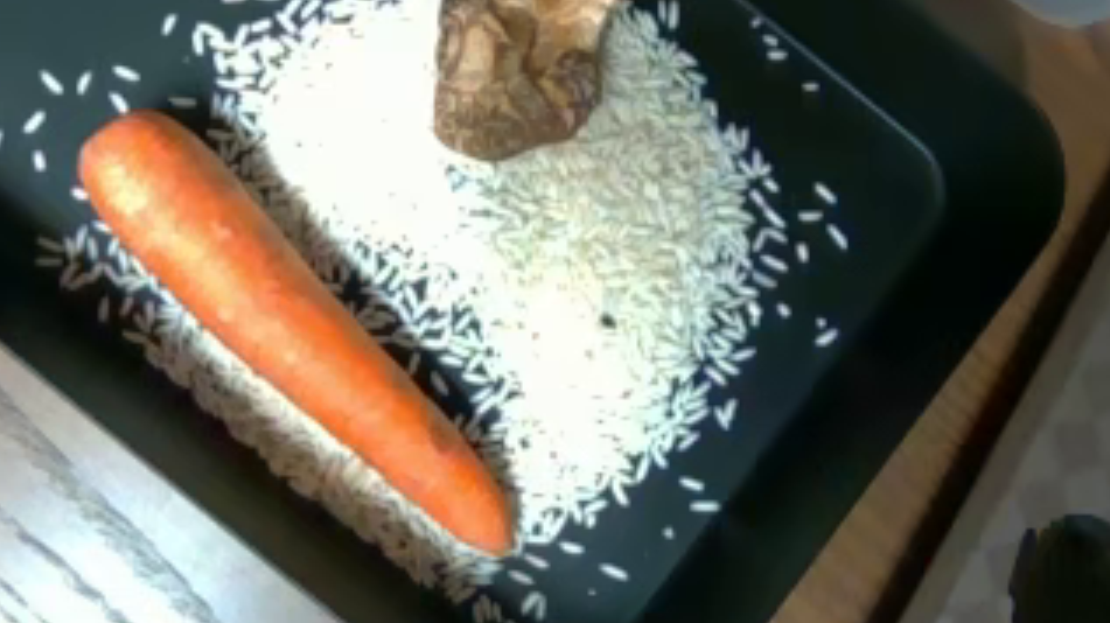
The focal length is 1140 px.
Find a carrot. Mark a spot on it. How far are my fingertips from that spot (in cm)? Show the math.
Where the fingertips would meet: pixel (472, 583), depth: about 9.5 cm
Carrot: pixel (176, 208), depth: about 25.3 cm
Ahead = object depth - fingertip depth = 25.3 - 9.5 = 15.8 cm
Right of the fingertips: about -6.7 cm
Down from the fingertips: about -2.8 cm
Total distance = sqrt(ahead^2 + right^2 + down^2) = sqrt(15.8^2 + (-6.7)^2 + (-2.8)^2) = 17.4 cm
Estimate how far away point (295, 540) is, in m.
0.271
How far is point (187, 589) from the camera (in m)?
0.278
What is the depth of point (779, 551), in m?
0.260
